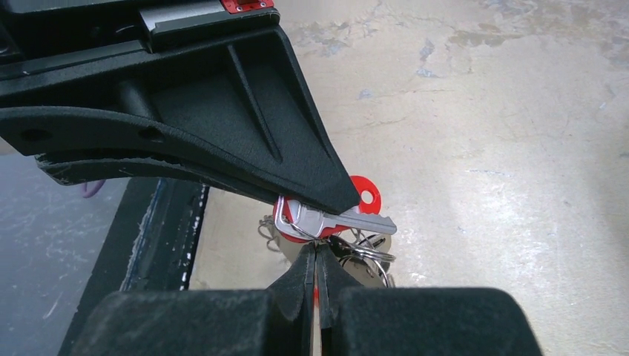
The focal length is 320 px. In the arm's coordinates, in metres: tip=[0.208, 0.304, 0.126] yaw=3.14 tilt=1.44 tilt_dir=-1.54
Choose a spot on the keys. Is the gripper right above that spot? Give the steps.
Keys: at (337, 220)
Where the gripper would land: (316, 239)
Gap right in the picture ~ 0.014 m
Gap up in the picture ~ -0.001 m
Picture right, in the arm's axes = (cos(yaw), sin(yaw)) = (cos(3.14), sin(3.14)) = (-1.000, 0.002)
Picture up, in the arm's axes = (-sin(yaw), cos(yaw)) = (-0.002, -1.000)
Move = gap right * picture right + gap up * picture up = 0.014 * (-1.000, 0.002) + (-0.001) * (-0.002, -1.000) = (-0.014, 0.001) m
Target = tip + move = (0.208, 0.304) + (-0.014, 0.001) = (0.194, 0.305) m
Length of the move = sqrt((-0.014)**2 + 0.001**2) = 0.014 m
Lined up (within 0.02 m)? 0.014 < 0.02, so yes
